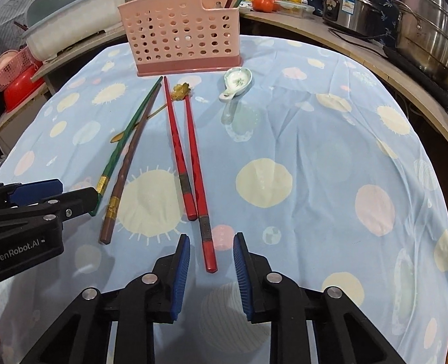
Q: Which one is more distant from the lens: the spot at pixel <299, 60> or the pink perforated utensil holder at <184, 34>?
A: spot at pixel <299, 60>
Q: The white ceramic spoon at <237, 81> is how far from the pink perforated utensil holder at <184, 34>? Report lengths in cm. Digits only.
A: 11.4
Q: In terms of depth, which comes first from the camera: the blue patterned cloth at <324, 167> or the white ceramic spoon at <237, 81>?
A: blue patterned cloth
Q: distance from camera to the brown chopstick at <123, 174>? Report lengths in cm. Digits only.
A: 16.6
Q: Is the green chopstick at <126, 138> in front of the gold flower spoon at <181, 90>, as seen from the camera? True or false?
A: true
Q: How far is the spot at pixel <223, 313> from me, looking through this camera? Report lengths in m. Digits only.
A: 0.104
